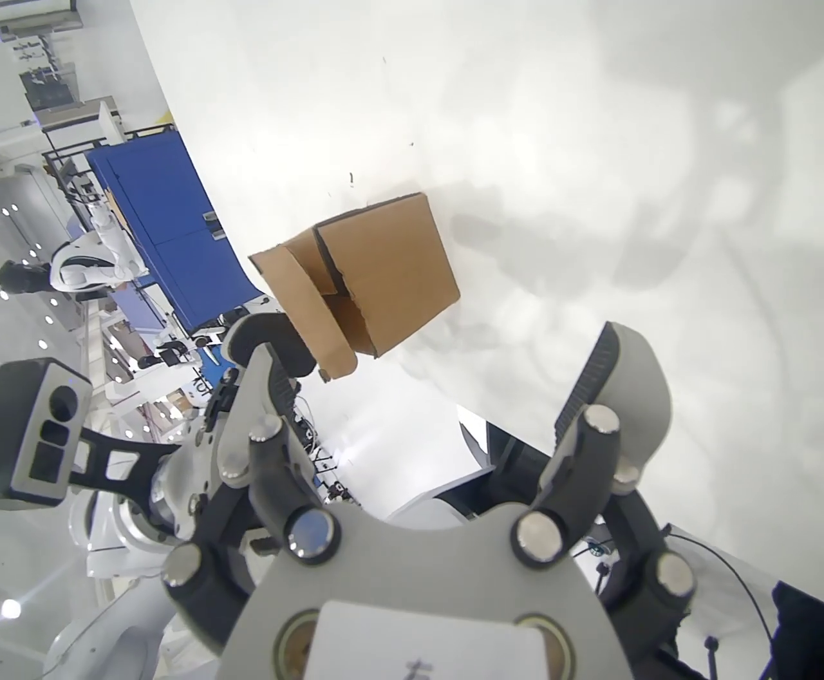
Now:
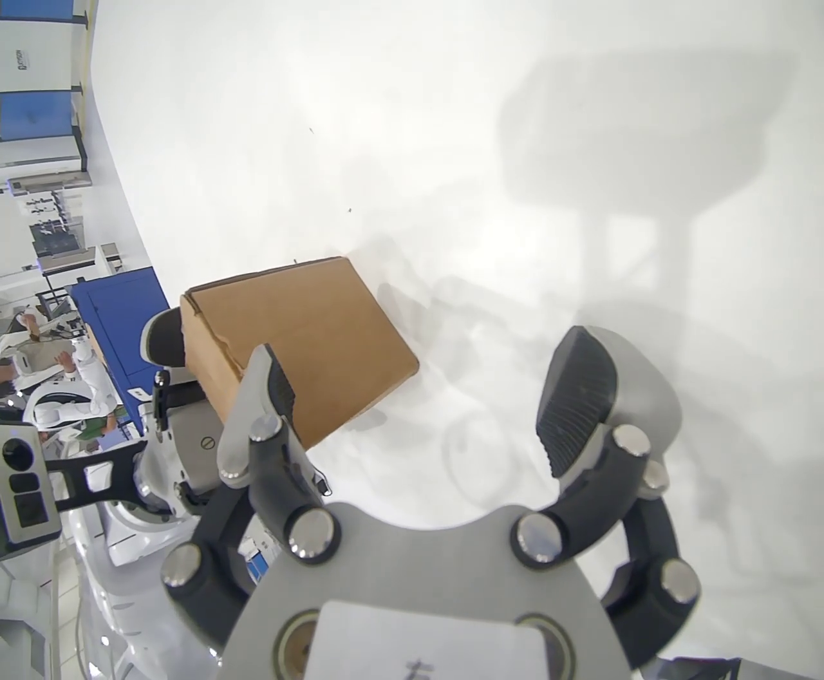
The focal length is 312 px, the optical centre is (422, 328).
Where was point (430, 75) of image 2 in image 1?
[509, 45]
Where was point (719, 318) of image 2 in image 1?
[663, 282]
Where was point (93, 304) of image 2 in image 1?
[114, 172]
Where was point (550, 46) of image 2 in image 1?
[607, 57]
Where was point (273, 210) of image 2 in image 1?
[336, 120]
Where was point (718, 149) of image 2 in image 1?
[696, 173]
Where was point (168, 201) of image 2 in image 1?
[211, 79]
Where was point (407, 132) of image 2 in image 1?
[478, 88]
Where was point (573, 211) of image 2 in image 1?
[592, 190]
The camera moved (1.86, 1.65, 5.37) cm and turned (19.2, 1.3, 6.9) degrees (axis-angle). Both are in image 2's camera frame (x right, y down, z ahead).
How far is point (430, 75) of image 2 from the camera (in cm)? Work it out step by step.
In image 1: (509, 45)
Lens distortion: too large to triangulate
Depth ≈ 11.1 cm
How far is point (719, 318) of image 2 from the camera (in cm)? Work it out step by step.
In image 1: (663, 282)
Lens distortion: small
Corrected for the turn = (663, 282) rotated by (-19.2, -1.3, -6.9) degrees = (649, 359)
Disparity in x = 649 − 719 = -70 px
Pixels from centre = 649 − 422 = 227 px
Depth = (focal length × move right − pixels from centre × move ahead) ÷ disparity = (312 × 1.86 − 227 × 5.37) ÷ (-70) = (580.32 − 1218.99) ÷ (-70) = -638.67 ÷ (-70) = 9.1 cm
